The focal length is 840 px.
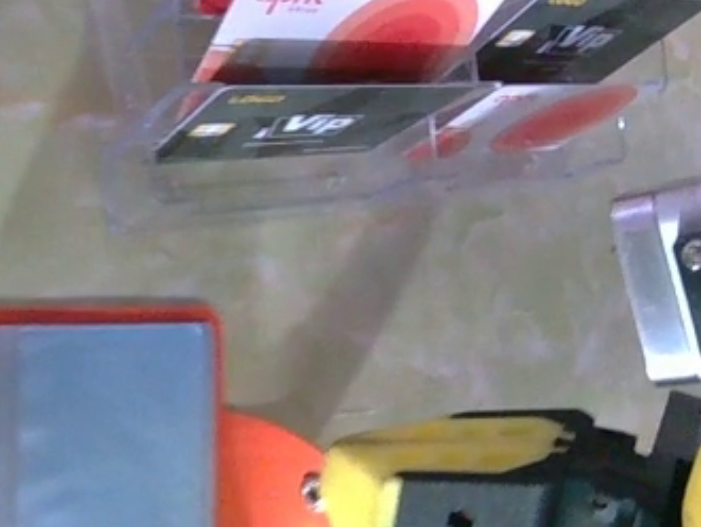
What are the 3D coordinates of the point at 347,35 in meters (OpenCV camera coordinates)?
(-0.001, -0.060, 0.217)

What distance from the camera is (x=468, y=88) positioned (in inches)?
9.73

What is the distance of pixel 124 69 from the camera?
0.236 metres

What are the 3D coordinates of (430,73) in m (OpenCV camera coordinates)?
(0.024, -0.058, 0.252)

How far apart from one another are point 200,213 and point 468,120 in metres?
0.094

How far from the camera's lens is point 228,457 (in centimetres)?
24.8

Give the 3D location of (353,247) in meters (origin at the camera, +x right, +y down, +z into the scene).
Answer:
(0.001, -0.006, 0.284)

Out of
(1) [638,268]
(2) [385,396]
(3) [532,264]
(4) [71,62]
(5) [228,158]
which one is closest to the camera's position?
(1) [638,268]

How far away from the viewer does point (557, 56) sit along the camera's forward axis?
29.0cm

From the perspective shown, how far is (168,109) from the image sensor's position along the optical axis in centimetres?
20.1

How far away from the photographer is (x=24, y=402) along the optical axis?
0.210m

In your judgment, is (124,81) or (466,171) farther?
(466,171)

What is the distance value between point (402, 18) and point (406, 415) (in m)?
0.138

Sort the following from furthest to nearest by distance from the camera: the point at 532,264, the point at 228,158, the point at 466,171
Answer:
the point at 532,264 > the point at 466,171 > the point at 228,158

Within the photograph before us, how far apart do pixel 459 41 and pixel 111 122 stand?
104mm

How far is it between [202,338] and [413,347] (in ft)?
0.289

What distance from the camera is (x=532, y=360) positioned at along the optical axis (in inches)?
13.20

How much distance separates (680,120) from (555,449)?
0.838 feet

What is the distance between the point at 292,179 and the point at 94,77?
72 millimetres

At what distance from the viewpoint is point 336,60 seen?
8.83 inches

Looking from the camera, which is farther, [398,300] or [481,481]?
[398,300]

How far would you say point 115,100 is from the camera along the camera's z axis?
0.766 ft

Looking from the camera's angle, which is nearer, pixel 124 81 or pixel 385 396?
pixel 124 81
